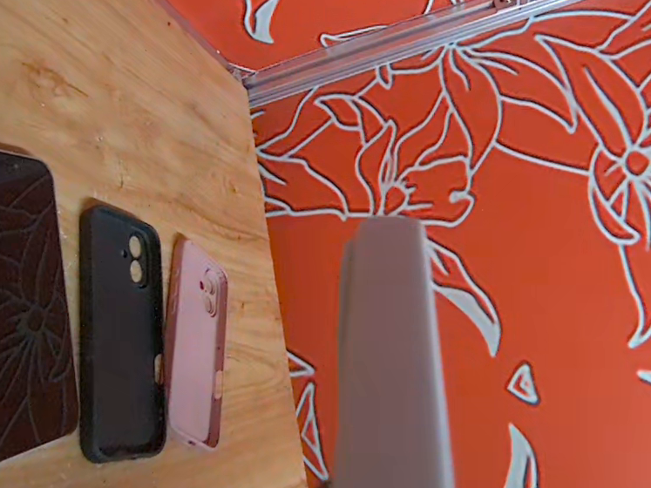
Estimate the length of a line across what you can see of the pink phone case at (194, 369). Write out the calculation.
Real size ≈ 15.3 cm
Edge pixels: (191, 443), (200, 248)
Size in the image = √((200 - 191)² + (443 - 248)²) = 195 px
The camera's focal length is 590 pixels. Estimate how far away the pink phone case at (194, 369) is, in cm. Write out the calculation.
Distance from the camera = focal length × real size / size in the image = 590 × 15.3 / 195 = 46.3 cm
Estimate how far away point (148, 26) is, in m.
0.546
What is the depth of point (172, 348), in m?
0.433
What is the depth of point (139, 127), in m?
0.484
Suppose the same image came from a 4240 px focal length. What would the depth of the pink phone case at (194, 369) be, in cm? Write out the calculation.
Distance from the camera = focal length × real size / size in the image = 4240 × 15.3 / 195 = 332.7 cm
